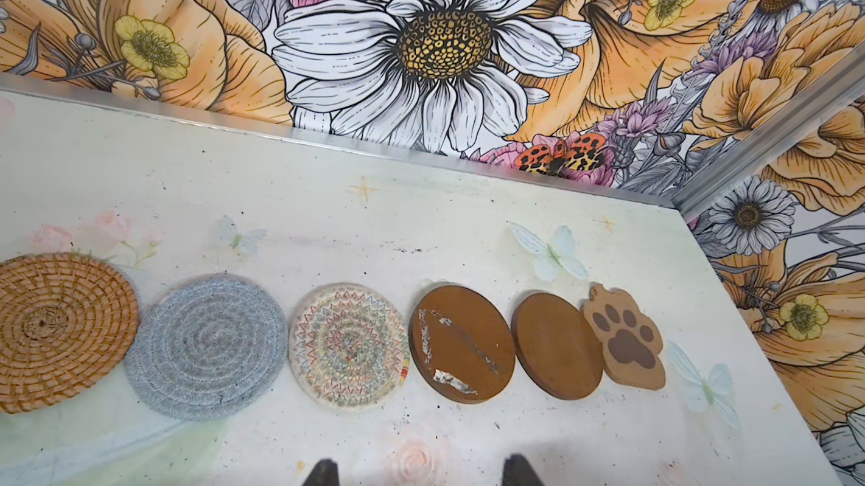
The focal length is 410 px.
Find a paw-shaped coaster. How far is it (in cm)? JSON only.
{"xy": [626, 332], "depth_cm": 49.4}
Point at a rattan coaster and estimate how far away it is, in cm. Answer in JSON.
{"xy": [30, 332], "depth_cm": 27.1}
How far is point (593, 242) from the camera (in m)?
0.578
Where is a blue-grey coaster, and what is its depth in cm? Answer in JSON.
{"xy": [204, 360], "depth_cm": 30.1}
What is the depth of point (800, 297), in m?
0.624
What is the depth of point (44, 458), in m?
0.245
